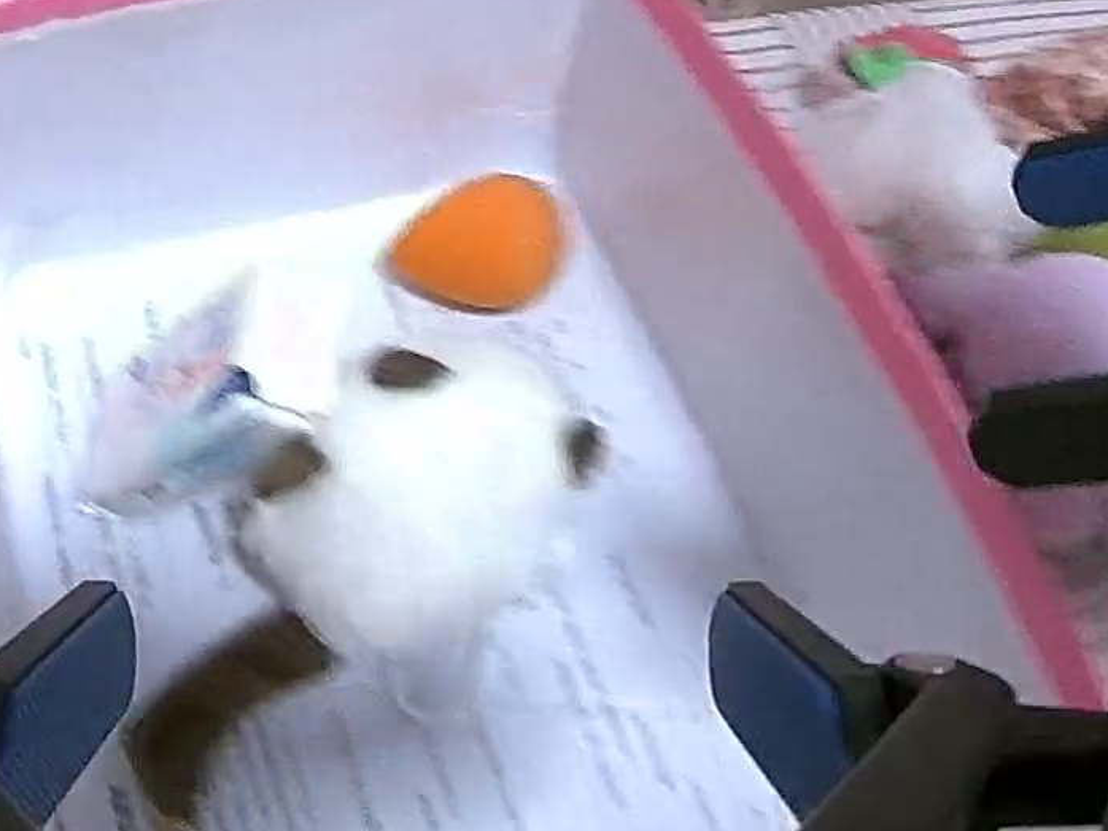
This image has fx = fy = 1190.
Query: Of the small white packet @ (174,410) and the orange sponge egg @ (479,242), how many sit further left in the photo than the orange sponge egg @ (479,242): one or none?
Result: One.
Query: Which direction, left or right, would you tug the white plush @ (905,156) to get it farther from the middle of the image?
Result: Right.
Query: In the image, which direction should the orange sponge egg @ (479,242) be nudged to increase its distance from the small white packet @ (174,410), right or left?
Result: Right.
